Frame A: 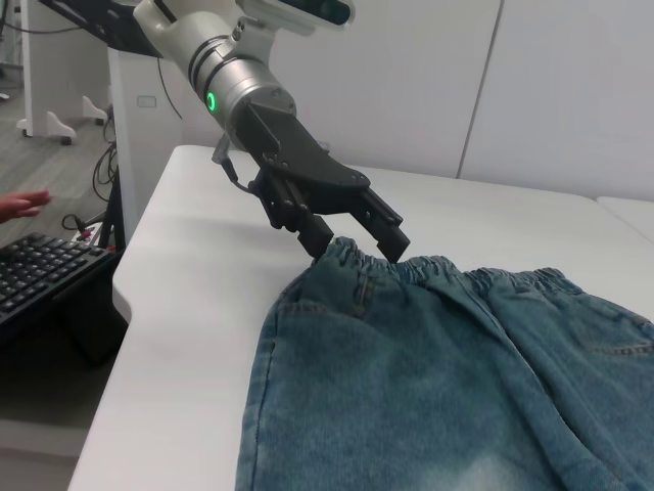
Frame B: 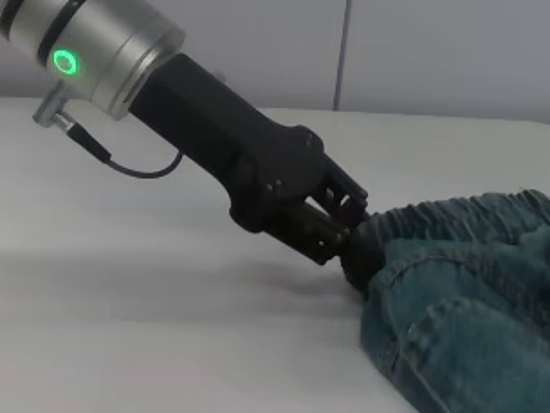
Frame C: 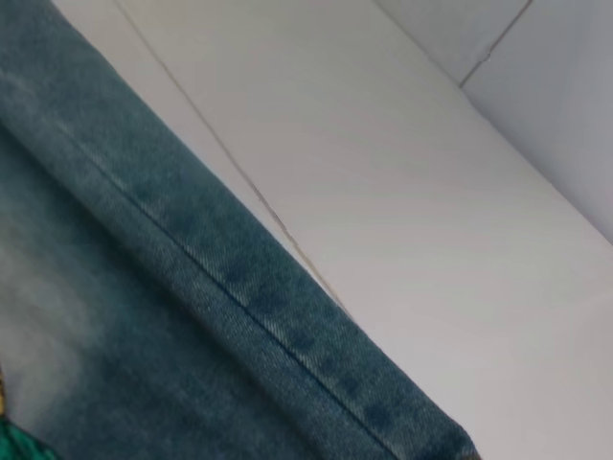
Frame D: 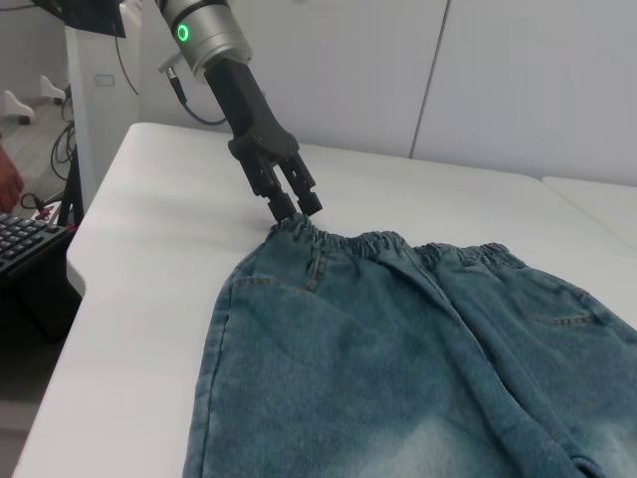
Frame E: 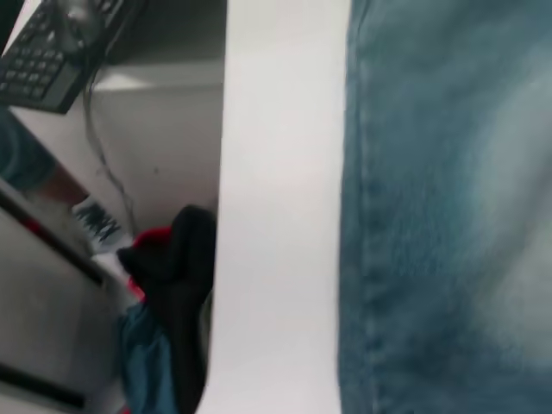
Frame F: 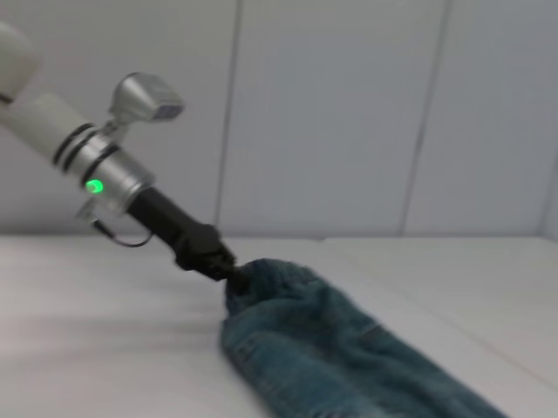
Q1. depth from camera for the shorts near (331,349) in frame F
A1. Around 51.7 centimetres.

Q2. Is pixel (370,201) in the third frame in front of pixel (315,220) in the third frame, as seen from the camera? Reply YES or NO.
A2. NO

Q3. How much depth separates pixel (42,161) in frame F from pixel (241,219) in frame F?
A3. by 13.6 centimetres

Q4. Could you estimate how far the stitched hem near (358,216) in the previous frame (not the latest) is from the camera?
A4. Close to 27.4 centimetres.

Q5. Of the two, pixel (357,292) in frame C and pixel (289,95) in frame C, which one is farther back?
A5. Pixel (289,95) in frame C is the more distant one.

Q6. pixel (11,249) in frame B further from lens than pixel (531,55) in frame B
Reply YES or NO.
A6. NO

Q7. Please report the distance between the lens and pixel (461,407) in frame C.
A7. Somewhere near 36.8 centimetres.

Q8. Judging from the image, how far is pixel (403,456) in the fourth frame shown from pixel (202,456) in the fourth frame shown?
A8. Best guess: 10.8 centimetres.

